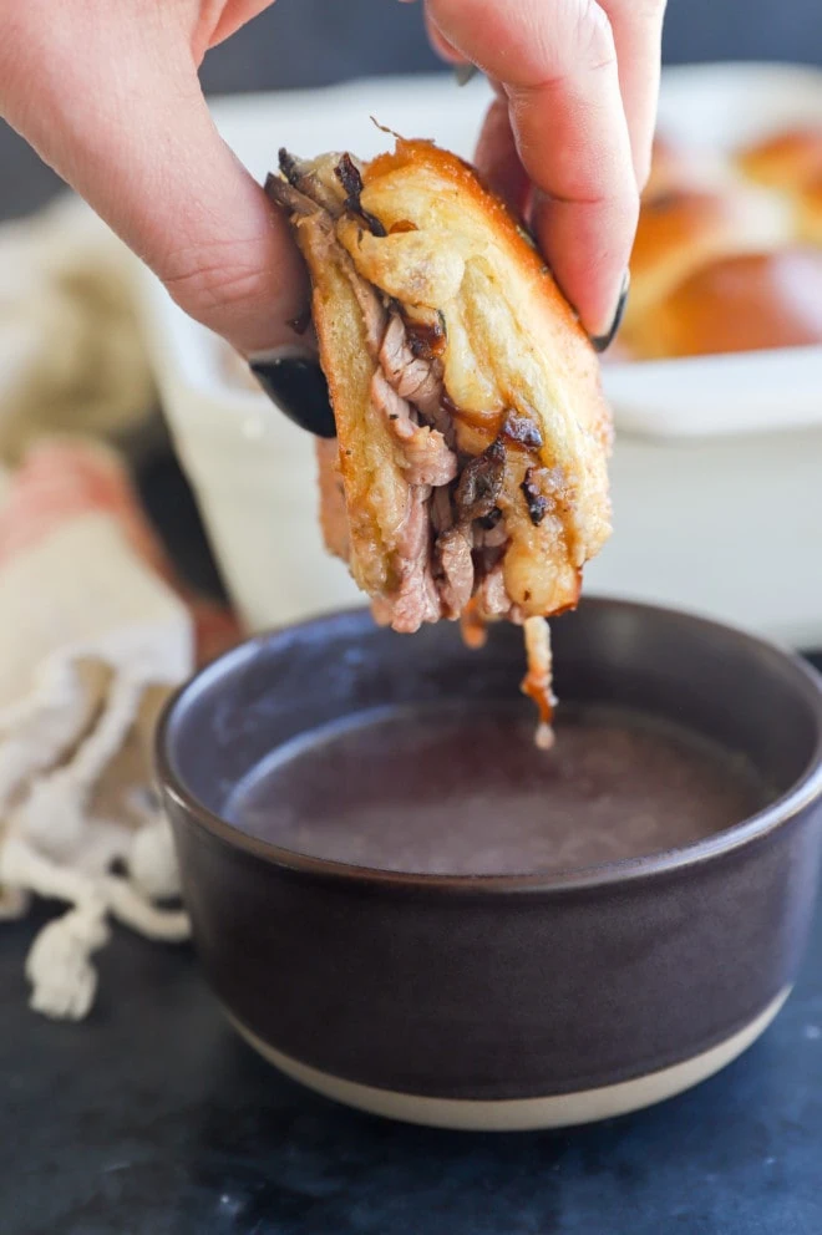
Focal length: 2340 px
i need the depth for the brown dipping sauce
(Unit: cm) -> 38.9 centimetres or so.
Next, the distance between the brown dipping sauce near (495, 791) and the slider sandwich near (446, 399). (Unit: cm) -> About 9.4 centimetres, straight-line.
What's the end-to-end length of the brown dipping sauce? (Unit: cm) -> It's 8.9 centimetres long.
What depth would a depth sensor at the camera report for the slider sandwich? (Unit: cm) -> 31.7 centimetres from the camera.
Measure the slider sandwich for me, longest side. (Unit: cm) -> About 8.2 centimetres.
